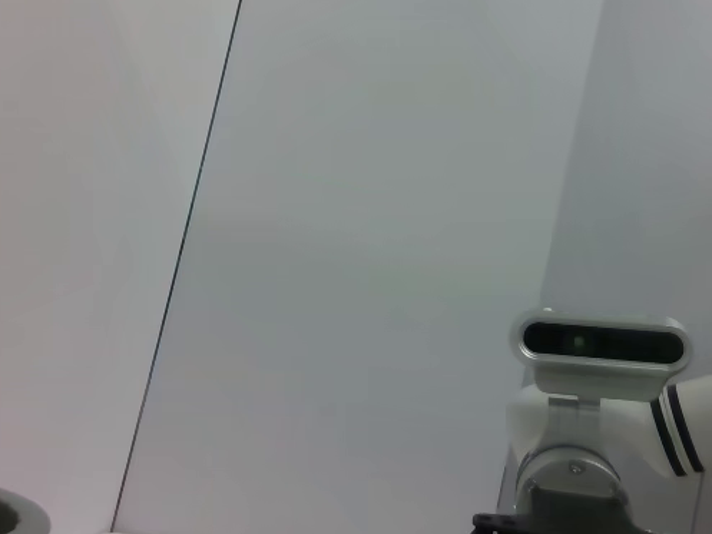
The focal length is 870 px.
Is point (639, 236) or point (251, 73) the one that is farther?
point (639, 236)

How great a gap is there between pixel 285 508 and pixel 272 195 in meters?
0.334

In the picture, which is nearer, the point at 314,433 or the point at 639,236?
the point at 314,433

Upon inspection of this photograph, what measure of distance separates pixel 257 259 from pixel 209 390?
0.149 metres

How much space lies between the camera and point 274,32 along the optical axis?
94.3 cm

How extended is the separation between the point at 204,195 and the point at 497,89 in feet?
1.092

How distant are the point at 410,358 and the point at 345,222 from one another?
6.28 inches

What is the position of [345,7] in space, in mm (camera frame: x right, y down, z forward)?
(-11, -280, 936)

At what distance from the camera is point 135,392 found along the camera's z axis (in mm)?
925

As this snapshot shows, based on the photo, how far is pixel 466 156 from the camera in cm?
91.5

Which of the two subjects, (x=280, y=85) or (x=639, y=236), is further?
(x=639, y=236)

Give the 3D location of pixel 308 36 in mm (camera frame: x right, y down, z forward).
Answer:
(-51, -250, 939)

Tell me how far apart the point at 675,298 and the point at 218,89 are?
2.792 feet

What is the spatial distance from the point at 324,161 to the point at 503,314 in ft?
0.818

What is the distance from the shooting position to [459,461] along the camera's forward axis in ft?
2.994

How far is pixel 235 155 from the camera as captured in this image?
941 millimetres

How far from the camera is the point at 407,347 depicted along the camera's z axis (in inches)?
36.16

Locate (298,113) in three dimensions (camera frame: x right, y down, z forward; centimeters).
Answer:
(-6.2, -16.6, 93.6)

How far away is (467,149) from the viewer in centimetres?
91.5

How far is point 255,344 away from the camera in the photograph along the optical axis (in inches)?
36.87

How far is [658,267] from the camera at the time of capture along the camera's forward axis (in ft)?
4.665
